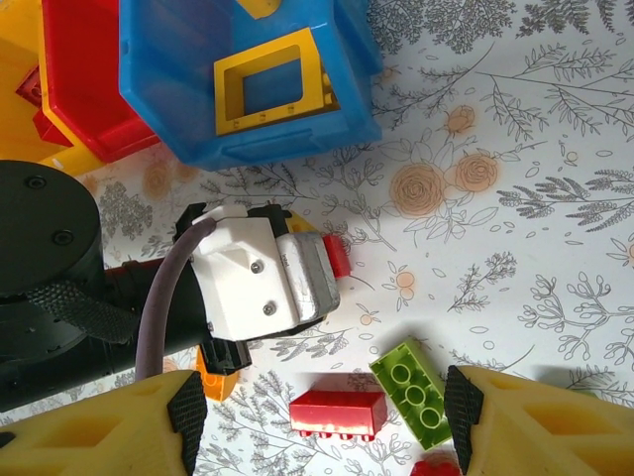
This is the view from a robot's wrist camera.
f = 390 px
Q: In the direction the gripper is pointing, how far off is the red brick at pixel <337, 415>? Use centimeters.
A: 11.7 cm along the approach axis.
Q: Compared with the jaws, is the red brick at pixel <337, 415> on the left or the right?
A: I'm going with right.
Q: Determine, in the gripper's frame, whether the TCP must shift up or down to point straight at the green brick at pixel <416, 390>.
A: Go down.
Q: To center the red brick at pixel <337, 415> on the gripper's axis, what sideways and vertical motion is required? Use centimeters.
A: Shift 1.2 cm to the right and 14.9 cm down.
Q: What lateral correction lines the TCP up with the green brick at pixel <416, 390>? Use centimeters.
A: Close to 6.4 cm to the right.
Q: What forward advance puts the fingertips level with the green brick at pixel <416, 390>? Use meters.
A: Roughly 0.119 m.
